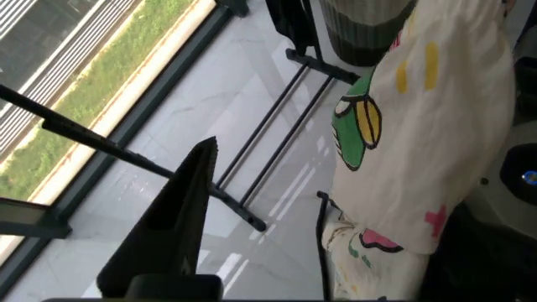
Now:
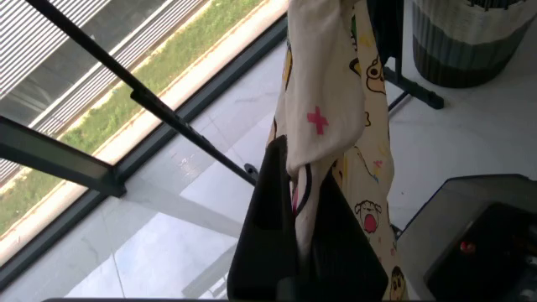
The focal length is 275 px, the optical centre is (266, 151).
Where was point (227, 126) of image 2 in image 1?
[169, 139]
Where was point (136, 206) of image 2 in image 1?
[86, 243]
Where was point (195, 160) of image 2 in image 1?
[141, 181]
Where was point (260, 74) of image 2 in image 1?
[192, 82]
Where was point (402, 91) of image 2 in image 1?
[326, 76]
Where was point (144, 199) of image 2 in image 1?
[94, 233]
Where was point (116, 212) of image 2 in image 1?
[63, 255]
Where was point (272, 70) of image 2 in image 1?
[203, 77]
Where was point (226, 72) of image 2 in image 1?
[157, 86]
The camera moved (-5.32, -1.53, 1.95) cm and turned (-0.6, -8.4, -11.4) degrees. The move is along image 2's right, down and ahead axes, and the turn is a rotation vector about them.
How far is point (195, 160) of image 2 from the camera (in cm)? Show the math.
In image 1: (141, 181)
Lens distortion: small
With the camera's turn undone = (141, 181) rotated by (0.6, 8.4, 11.4) degrees = (184, 157)
Shift in x = 184 − 195 = -11 px
Pixels from centre = 184 − 266 = -82 px
Depth = (focal length × move right − pixels from centre × move ahead) / shift = (275 × (-5.32) − (-82) × 1.95) / (-11) = (-1463 − (-159.9)) / (-11) = -1303.1 / (-11) = 118.5 cm
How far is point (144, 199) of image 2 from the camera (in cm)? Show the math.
In image 1: (94, 233)
Lens distortion: small
With the camera's turn undone = (94, 233) rotated by (0.6, 8.4, 11.4) degrees = (135, 195)
Shift in x = 135 − 144 = -9 px, too small to triangulate
Depth by eye ≈ 116.0 cm
